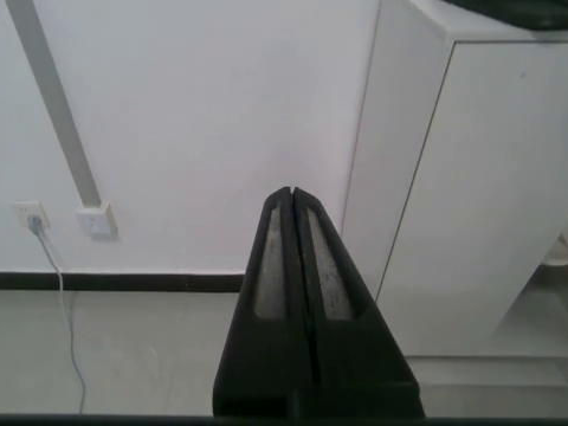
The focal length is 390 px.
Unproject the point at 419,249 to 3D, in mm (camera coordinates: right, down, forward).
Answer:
(205, 55, 601)

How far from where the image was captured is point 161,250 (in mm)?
939

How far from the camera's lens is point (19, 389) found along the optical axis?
0.83 meters

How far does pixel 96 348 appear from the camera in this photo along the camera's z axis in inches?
35.78

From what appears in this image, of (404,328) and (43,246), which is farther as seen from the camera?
(43,246)

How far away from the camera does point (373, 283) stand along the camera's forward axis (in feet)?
2.19

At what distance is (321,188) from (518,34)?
1.592ft

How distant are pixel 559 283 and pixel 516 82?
67.7 centimetres

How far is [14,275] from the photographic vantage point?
0.95m

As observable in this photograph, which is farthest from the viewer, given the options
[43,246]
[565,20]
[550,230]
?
[43,246]

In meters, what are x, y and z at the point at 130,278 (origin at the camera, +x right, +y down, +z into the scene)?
(-0.401, 0.171, 0.980)

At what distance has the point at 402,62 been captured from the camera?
530 mm

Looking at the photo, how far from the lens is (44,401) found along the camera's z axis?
2.695ft

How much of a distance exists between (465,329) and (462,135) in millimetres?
459

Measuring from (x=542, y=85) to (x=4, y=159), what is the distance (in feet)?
3.03

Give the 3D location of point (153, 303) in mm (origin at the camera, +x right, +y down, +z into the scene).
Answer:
(-347, 239, 996)

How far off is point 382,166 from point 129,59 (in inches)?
18.54

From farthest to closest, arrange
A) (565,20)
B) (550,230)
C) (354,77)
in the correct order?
(354,77) > (550,230) > (565,20)

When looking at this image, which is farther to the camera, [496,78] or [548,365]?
[548,365]

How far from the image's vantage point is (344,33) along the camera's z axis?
66.4 centimetres

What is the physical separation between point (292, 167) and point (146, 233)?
0.39 metres

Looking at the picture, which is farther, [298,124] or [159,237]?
[159,237]

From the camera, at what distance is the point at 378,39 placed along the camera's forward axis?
2.079 feet
